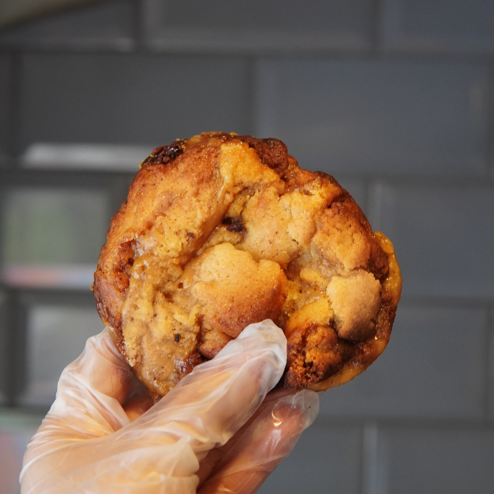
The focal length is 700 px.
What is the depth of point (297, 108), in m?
0.603
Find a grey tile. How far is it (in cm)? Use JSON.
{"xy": [131, 96], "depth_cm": 60.2}
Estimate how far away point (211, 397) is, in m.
0.360
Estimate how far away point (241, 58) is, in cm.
59.4
